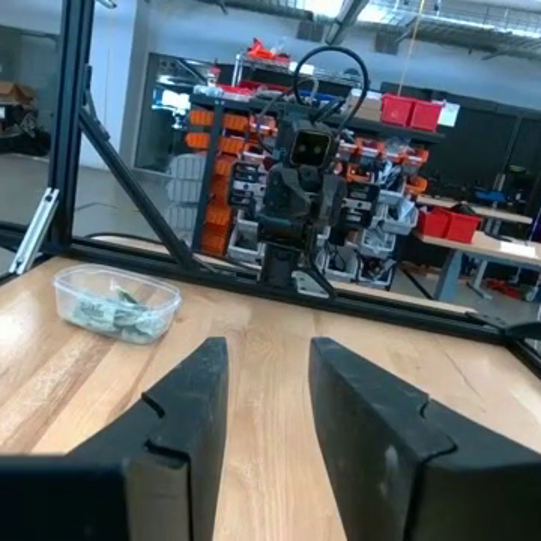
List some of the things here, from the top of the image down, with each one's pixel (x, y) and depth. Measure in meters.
1. cardboard box: [370, 107], 2.180 m
2. red plastic bin: [395, 108], 2.159 m
3. red plastic bin: [426, 114], 2.148 m
4. orange storage bin: [197, 116], 2.655 m
5. orange storage bin: [239, 123], 2.546 m
6. orange storage bin: [199, 140], 2.690 m
7. black camera: [304, 142], 0.589 m
8. red plastic bin: [435, 223], 2.198 m
9. red plastic bin: [460, 227], 2.198 m
10. orange storage bin: [214, 244], 2.730 m
11. clear plastic container: [129, 307], 0.541 m

